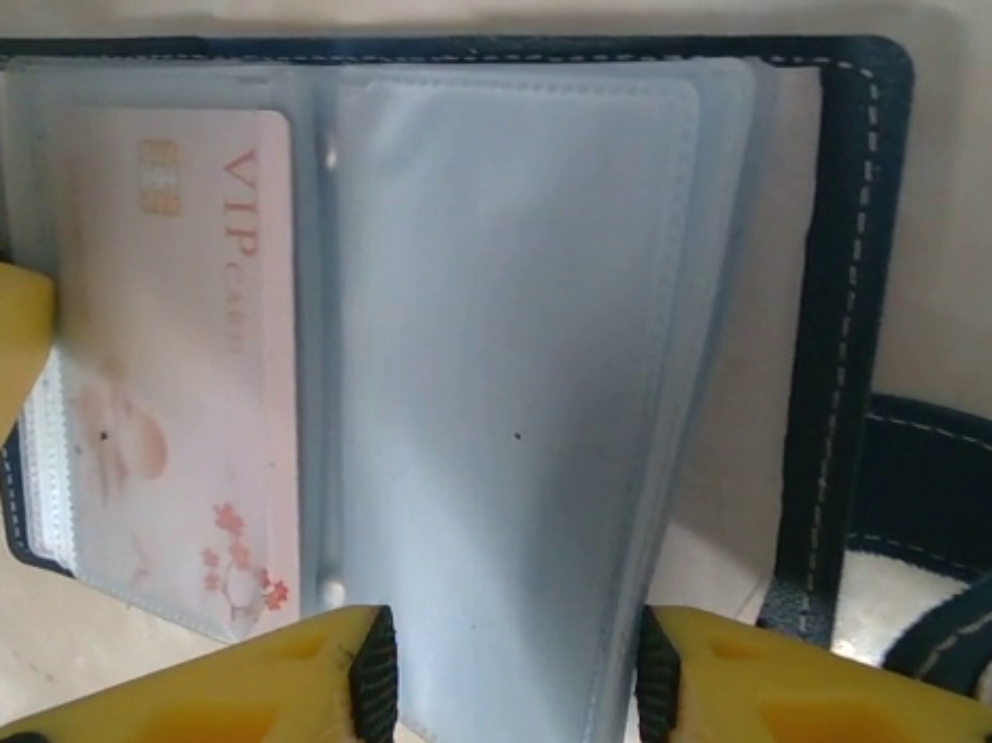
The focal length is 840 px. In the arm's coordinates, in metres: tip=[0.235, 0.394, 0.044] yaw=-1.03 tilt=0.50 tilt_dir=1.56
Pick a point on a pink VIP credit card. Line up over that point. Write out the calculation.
Pink VIP credit card: pixel (175, 236)
Going straight down, the gripper lands at: (575, 575)
Error right in the image ≈ -0.067 m
Error up in the image ≈ 0.042 m
Image right, in the arm's axes = (cos(yaw), sin(yaw)) = (cos(-1.03), sin(-1.03)) = (0.515, -0.857)
Image up, in the arm's axes = (-sin(yaw), cos(yaw)) = (0.857, 0.515)
Move = error right × image right + error up × image up = -0.067 × (0.515, -0.857) + 0.042 × (0.857, 0.515) = (0.001, 0.079) m
New position = tip + move = (0.235, 0.394) + (0.001, 0.079) = (0.236, 0.473) m
Distance to move = √(0.001² + 0.079²) = 0.079 m
Lined up before moving (within 0.02 m)? 0.079 ≥ 0.02, so no
